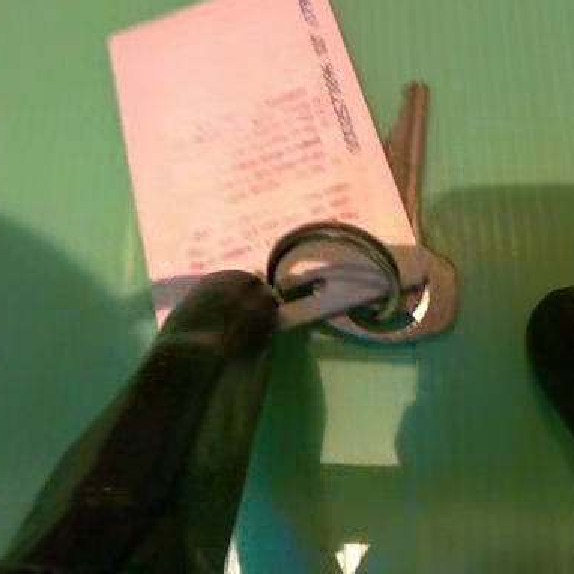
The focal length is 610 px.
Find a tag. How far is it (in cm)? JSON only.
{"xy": [253, 143], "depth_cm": 11.8}
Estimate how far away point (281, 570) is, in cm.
10.1
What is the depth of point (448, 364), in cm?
10.8
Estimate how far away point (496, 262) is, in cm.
11.2
